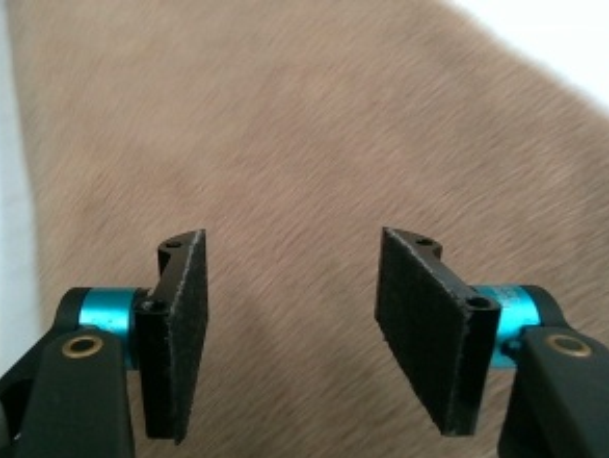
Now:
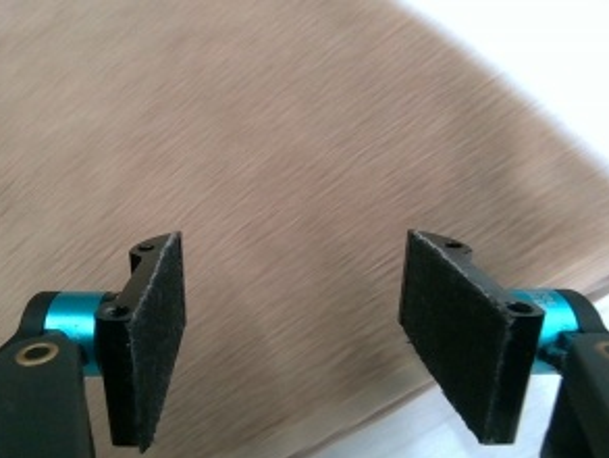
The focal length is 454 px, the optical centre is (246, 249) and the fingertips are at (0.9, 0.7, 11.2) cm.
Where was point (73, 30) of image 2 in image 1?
[168, 56]
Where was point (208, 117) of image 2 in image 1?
[311, 148]
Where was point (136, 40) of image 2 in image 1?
[232, 68]
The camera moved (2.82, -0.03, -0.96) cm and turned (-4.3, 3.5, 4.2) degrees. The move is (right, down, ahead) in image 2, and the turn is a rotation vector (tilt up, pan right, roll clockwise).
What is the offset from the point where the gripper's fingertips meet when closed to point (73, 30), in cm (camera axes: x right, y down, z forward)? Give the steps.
In image 1: (168, 56)
Lens distortion: small
With the camera's turn undone = (168, 56) rotated by (4.3, -3.5, -4.2) degrees = (120, 19)
Parallax in x = 120 - 73 = 47 px
Pixels from centre = 120 - 246 = -126 px
Depth = (focal length * move right - pixels from centre * move ahead) / parallax = (454 * 2.82 - (-126) * (-0.96)) / 47 = (1280.28 - 120.96) / 47 = 1159.32 / 47 = 24.7 cm
Right of the camera = (x - centre x) * depth / focal length = (73 - 246) * 24.7 / 454 = -9.4 cm
Down from the camera = (y - centre y) * depth / focal length = (30 - 249) * 24.7 / 454 = -11.9 cm
Offset = (right, down, depth) - fingertips = (-9.4, -11.9, 24.7) - (0.9, 0.7, 11.2) = (-10.3, -12.6, 13.5) cm
If I closed now, would that point be between the fingertips? no
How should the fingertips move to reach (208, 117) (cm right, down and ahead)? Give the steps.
In image 1: (311, 148)
Lens distortion: small
With the camera's turn undone = (311, 148) rotated by (4.3, -3.5, -4.2) degrees = (275, 109)
Parallax in x = 275 - 208 = 67 px
Pixels from centre = 275 - 246 = 29 px
Depth = (focal length * move right - pixels from centre * move ahead) / parallax = (454 * 2.82 - 29 * (-0.96)) / 67 = (1280.28 - (-27.84)) / 67 = 1308.12 / 67 = 19.5 cm
Right of the camera = (x - centre x) * depth / focal length = (208 - 246) * 19.5 / 454 = -1.6 cm
Down from the camera = (y - centre y) * depth / focal length = (117 - 249) * 19.5 / 454 = -5.7 cm
Offset = (right, down, depth) - fingertips = (-1.6, -5.7, 19.5) - (0.9, 0.7, 11.2) = (-2.5, -6.4, 8.3) cm
If I closed now, would that point be between the fingertips? no
